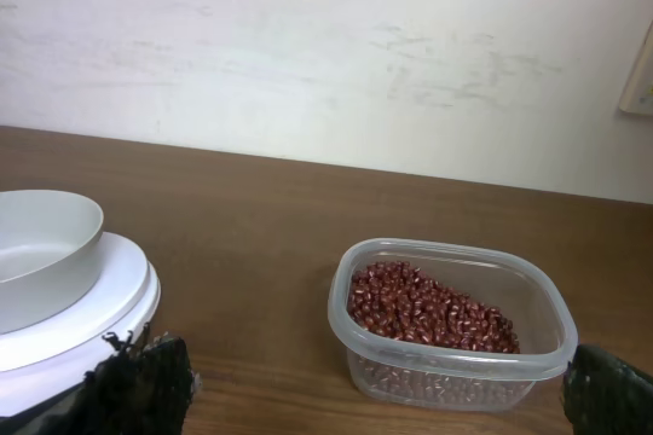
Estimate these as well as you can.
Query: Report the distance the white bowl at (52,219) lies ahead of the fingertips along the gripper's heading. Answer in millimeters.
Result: 203 millimeters
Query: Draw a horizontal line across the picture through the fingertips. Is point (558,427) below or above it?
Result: below
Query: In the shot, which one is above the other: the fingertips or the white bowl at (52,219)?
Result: the white bowl at (52,219)
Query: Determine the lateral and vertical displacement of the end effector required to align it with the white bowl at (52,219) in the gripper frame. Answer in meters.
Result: 0.261 meters left and 0.057 meters down
